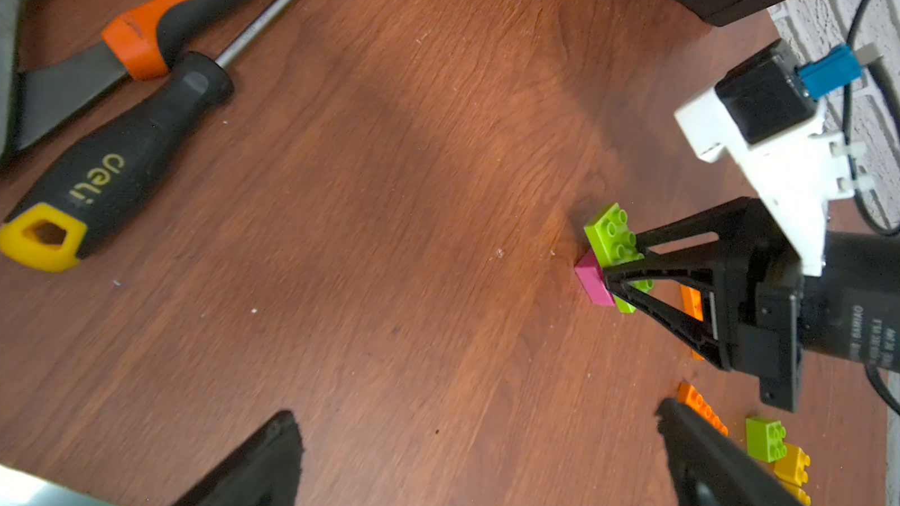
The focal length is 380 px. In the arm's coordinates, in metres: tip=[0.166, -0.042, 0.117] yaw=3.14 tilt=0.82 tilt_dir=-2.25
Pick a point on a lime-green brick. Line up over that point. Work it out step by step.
Lime-green brick: pixel (765, 434)
Going straight down, the gripper lands at: (360, 342)
Offset right in the image ≈ 0.381 m
Offset up in the image ≈ -0.120 m
Image right, in the arm's axes = (cos(yaw), sin(yaw)) = (cos(3.14), sin(3.14)) = (-1.000, 0.002)
Image up, in the arm's axes = (-sin(yaw), cos(yaw)) = (-0.002, -1.000)
Move = offset right × image right + offset up × image up = 0.381 × (-1.000, 0.002) + (-0.120) × (-0.002, -1.000) = (-0.381, 0.121) m
Target = tip + move = (0.166, -0.042) + (-0.381, 0.121) = (-0.215, 0.079) m
Distance to move = √((-0.381)² + 0.121²) = 0.400 m
Lined up before the move (within 0.02 m)? 0.400 ≥ 0.02, so no
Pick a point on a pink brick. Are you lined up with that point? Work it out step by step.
Pink brick: pixel (589, 272)
Going straight down, the gripper lands at: (360, 342)
Offset right in the image ≈ 0.154 m
Offset up in the image ≈ 0.028 m
Image right, in the arm's axes = (cos(yaw), sin(yaw)) = (cos(3.14), sin(3.14)) = (-1.000, 0.002)
Image up, in the arm's axes = (-sin(yaw), cos(yaw)) = (-0.002, -1.000)
Move = offset right × image right + offset up × image up = 0.154 × (-1.000, 0.002) + 0.028 × (-0.002, -1.000) = (-0.154, -0.028) m
Target = tip + move = (0.166, -0.042) + (-0.154, -0.028) = (0.012, -0.070) m
Distance to move = √((-0.154)² + (-0.028)²) = 0.157 m
Lined up (within 0.02 m)? 0.157 ≥ 0.02, so no
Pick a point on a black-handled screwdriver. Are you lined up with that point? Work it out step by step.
Black-handled screwdriver: pixel (92, 191)
Going straight down, the gripper lands at: (360, 342)
Offset right in the image ≈ -0.096 m
Offset up in the image ≈ 0.059 m
Image right, in the arm's axes = (cos(yaw), sin(yaw)) = (cos(3.14), sin(3.14)) = (-1.000, 0.002)
Image up, in the arm's axes = (-sin(yaw), cos(yaw)) = (-0.002, -1.000)
Move = offset right × image right + offset up × image up = -0.096 × (-1.000, 0.002) + 0.059 × (-0.002, -1.000) = (0.096, -0.059) m
Target = tip + move = (0.166, -0.042) + (0.096, -0.059) = (0.262, -0.101) m
Distance to move = √(0.096² + (-0.059)²) = 0.113 m
Lined up (within 0.02 m)? 0.113 ≥ 0.02, so no
